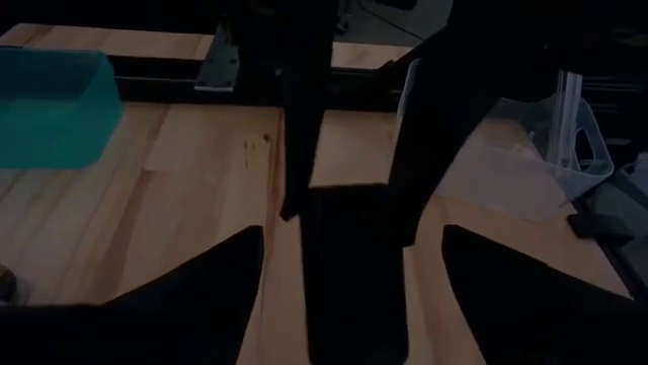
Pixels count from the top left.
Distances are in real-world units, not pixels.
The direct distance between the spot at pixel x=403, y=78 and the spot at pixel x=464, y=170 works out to 6.0 in.
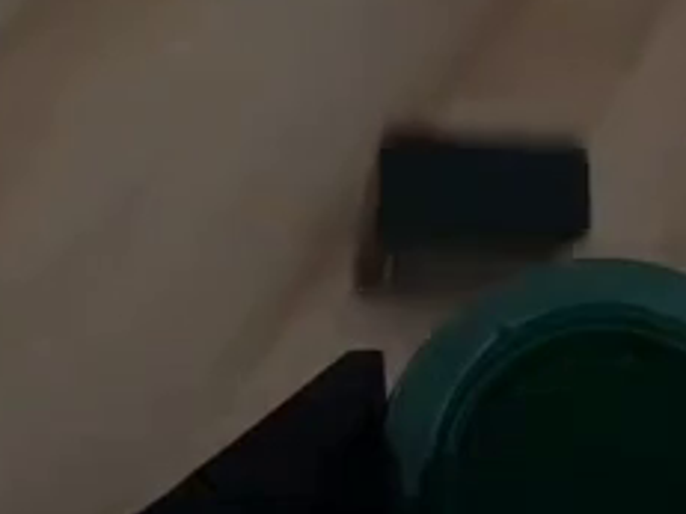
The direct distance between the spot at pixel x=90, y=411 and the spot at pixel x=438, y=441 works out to 9.5 in.
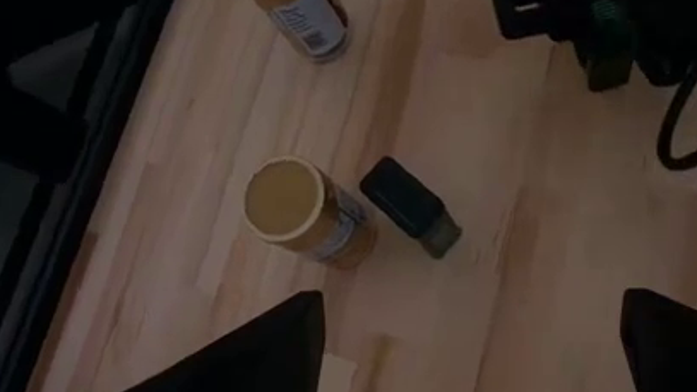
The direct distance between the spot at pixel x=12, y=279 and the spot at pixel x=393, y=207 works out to 68.8 in.
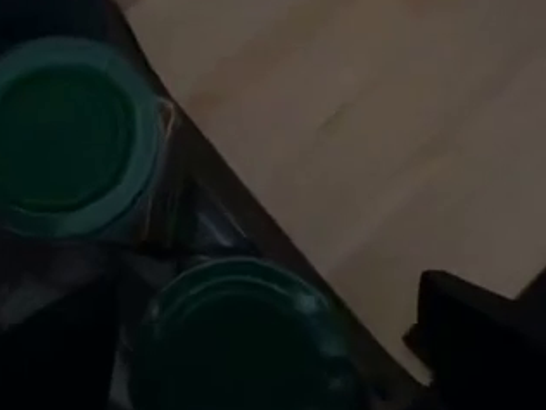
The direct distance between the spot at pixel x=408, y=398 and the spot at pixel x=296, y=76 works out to 5.5 in.
